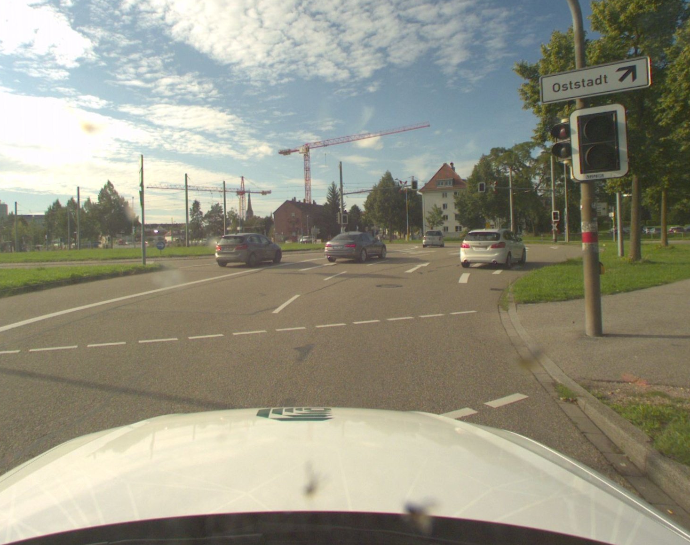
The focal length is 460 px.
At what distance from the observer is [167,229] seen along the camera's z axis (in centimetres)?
2909

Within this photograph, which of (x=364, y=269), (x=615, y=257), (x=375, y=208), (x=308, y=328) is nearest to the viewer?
(x=308, y=328)

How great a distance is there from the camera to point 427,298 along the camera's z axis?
10755mm

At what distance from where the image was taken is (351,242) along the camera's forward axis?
71.4 feet

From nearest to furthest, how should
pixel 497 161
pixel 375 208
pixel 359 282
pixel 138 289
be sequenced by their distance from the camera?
pixel 138 289, pixel 359 282, pixel 497 161, pixel 375 208

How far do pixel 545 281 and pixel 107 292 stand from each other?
1126 centimetres

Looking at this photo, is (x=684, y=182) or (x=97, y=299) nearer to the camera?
(x=97, y=299)

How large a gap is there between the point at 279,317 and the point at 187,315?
179 cm

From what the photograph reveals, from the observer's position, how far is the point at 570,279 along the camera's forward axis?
1302cm

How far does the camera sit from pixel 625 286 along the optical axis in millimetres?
11570

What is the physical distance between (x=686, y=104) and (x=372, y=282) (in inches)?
394

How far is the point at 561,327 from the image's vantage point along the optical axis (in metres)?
7.58

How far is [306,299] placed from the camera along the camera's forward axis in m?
10.7

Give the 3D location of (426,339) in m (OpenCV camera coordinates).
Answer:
(1.13, 0.93, 6.90)

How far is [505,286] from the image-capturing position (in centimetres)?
1305

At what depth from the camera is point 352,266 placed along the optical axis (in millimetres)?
19935

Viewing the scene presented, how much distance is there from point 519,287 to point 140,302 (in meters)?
8.62

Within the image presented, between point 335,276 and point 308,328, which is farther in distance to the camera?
point 335,276

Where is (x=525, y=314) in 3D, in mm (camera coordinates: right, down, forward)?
(3185, 720, 8845)

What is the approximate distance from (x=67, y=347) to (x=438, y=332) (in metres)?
5.34

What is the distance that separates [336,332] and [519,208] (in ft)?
202

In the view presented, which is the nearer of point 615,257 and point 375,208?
point 615,257

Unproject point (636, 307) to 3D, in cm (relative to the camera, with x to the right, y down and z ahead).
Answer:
(511, 58, 899)
